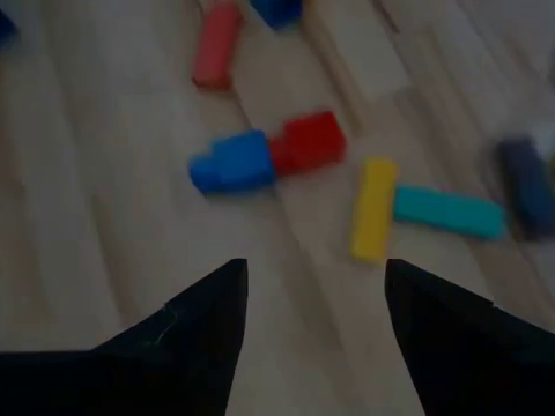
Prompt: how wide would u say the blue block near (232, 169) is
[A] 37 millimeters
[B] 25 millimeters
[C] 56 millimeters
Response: [A] 37 millimeters

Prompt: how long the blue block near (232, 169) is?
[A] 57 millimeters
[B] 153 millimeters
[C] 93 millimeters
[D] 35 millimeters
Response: [A] 57 millimeters

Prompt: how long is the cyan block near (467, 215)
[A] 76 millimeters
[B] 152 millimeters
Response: [A] 76 millimeters

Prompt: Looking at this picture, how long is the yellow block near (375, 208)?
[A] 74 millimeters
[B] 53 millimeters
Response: [A] 74 millimeters

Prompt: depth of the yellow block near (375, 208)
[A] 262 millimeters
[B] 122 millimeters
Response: [A] 262 millimeters

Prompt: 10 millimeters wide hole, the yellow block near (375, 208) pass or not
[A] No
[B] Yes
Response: [A] No

